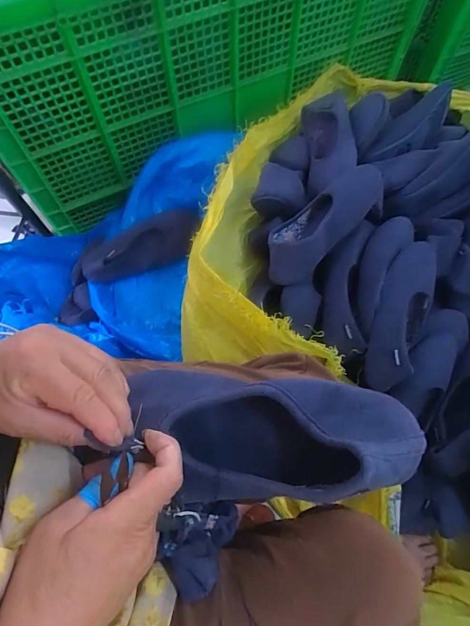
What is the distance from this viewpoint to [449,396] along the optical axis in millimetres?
604

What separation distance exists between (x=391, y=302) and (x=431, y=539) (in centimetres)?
44.8

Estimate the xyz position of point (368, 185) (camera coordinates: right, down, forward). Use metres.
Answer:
(0.226, -0.215, 0.615)

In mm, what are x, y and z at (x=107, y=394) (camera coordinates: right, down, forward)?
(-89, 57, 248)

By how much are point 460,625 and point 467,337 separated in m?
0.45

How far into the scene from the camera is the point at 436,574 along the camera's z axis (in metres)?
0.62

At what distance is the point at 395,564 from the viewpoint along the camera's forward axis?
0.27 m

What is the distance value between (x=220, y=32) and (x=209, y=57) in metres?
0.05

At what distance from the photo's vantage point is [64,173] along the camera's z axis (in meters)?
0.78

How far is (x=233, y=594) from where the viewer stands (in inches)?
10.57

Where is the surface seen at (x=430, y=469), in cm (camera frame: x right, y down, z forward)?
(33.0, 26.5, 60.8)

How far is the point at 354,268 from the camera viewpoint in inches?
24.88

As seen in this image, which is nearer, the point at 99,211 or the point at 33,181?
the point at 33,181

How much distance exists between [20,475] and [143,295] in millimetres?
537

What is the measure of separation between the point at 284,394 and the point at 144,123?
0.74 meters

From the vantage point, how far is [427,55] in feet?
3.69

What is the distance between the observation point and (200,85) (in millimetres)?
764

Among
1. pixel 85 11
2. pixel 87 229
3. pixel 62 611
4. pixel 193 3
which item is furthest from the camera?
pixel 87 229

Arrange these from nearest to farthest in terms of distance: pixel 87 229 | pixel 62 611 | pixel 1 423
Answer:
pixel 62 611 < pixel 1 423 < pixel 87 229

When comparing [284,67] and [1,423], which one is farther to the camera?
[284,67]

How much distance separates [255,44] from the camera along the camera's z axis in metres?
0.75

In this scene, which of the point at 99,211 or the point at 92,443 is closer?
the point at 92,443

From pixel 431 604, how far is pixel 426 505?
0.510 ft
